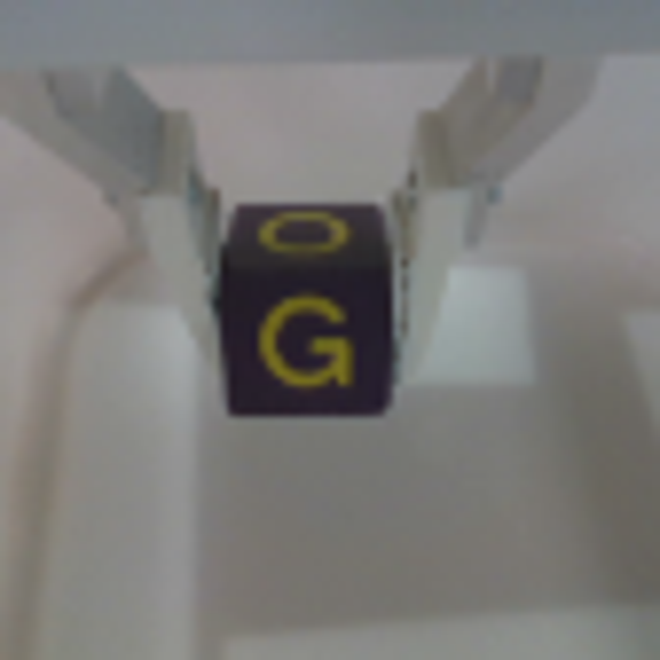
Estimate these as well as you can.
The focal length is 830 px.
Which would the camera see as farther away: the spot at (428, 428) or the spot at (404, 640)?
spot at (428, 428)
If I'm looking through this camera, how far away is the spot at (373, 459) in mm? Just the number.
260
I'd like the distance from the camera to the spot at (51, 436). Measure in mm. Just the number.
250
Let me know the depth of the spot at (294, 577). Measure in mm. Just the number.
237
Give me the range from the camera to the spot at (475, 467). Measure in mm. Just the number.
263
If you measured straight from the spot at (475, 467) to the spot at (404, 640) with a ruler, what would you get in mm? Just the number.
59
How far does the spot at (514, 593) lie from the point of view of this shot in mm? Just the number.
243
